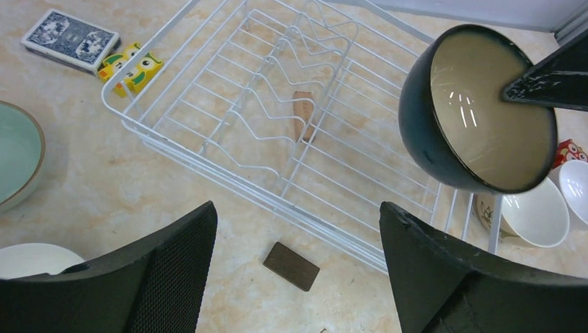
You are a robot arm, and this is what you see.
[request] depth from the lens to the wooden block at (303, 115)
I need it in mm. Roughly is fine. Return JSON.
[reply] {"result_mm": 438}
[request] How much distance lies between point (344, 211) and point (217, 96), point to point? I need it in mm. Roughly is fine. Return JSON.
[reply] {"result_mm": 232}
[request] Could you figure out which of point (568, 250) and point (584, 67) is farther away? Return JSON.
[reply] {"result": "point (568, 250)"}
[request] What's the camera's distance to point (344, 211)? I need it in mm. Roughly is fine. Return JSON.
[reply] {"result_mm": 410}
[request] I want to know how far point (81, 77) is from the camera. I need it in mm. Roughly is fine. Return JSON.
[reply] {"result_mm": 399}
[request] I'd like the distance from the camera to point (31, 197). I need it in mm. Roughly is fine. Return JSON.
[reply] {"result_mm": 334}
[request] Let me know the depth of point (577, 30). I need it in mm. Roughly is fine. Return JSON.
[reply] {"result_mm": 692}
